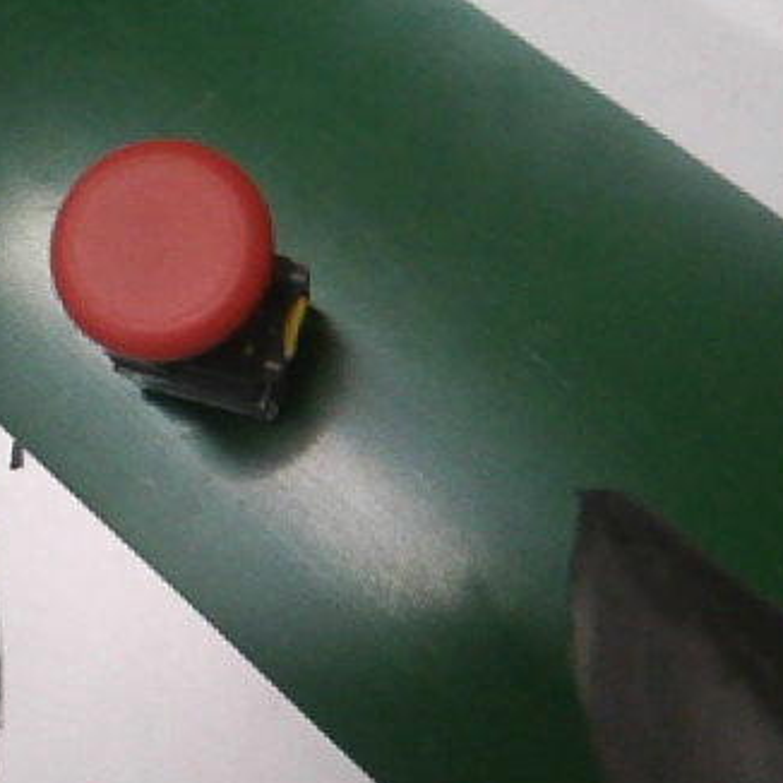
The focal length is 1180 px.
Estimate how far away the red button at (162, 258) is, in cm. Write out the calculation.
Real size ≈ 3.8 cm
Endpoints: (162, 140), (162, 359)
Apparent size = 359 - 140 = 219 px
Depth = focal length * real size / apparent size = 1180 * 3.8 / 219 = 20.5 cm
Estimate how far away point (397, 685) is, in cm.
24.1
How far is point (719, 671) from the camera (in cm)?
8.2
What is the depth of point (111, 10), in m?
0.293
